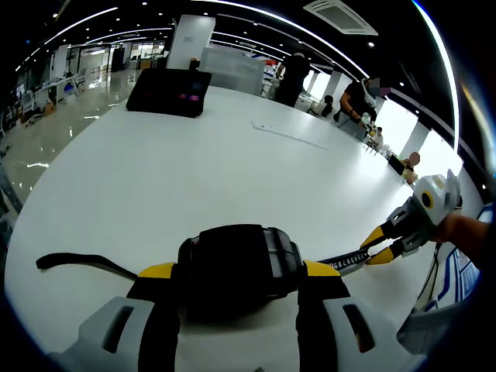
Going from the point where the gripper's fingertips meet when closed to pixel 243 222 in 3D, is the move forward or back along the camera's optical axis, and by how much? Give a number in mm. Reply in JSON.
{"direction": "forward", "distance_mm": 86}

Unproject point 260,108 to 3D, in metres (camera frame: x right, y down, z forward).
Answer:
(0.077, -0.366, 0.684)

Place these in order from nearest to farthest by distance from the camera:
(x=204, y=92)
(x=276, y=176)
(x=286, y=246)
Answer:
(x=286, y=246) → (x=276, y=176) → (x=204, y=92)

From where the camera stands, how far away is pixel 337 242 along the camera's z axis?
8.69 inches

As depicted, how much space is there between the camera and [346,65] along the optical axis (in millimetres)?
3510

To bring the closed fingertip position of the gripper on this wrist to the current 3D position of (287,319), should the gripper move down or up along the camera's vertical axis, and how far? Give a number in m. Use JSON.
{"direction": "down", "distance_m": 0.072}

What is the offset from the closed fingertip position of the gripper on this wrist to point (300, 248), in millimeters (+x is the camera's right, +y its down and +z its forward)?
(71, 19, 80)

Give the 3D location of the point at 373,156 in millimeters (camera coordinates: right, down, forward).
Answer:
(1034, -264, 994)

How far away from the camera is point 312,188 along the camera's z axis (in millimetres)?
309

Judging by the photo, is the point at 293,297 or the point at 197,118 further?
the point at 197,118

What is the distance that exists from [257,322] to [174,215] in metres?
0.147

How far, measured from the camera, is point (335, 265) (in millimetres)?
170

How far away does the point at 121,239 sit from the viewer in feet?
0.430

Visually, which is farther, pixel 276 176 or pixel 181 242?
pixel 276 176

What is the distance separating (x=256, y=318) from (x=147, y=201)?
178 mm

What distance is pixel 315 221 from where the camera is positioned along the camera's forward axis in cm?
24.2

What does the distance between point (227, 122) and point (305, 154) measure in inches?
9.30

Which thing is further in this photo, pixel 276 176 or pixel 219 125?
pixel 219 125

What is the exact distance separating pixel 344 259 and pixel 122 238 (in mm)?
274

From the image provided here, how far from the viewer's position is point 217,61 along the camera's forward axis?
83.9 centimetres

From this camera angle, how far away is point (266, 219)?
0.217m

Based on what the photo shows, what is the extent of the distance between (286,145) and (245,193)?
25.8 cm

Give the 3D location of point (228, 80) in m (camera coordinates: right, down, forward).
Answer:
(-0.107, -0.743, 0.940)

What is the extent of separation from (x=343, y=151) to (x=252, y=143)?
522 mm

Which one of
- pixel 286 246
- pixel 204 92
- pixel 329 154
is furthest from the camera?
pixel 329 154

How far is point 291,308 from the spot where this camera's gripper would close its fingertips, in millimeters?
81

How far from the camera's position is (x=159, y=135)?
292 millimetres
